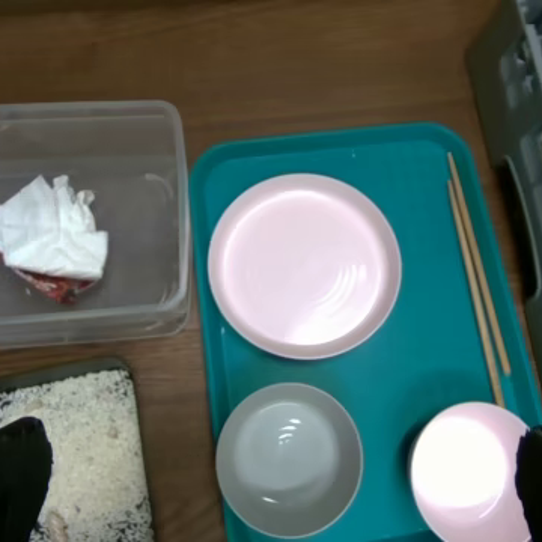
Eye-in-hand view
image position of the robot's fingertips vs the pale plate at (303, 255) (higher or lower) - lower
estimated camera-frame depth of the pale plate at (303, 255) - 19.3 inches
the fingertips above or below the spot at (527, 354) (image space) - below
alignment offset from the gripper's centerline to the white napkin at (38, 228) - left: 8.6 inches, then down: 3.2 inches
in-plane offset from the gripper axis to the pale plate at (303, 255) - right: 0.6 inches, then down: 5.0 inches
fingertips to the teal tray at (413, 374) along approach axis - 12.2 inches
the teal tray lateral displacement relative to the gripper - right: 4.8 inches
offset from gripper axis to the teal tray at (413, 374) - right: 4.8 inches, then down: 8.8 inches
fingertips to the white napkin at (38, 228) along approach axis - 13.0 inches
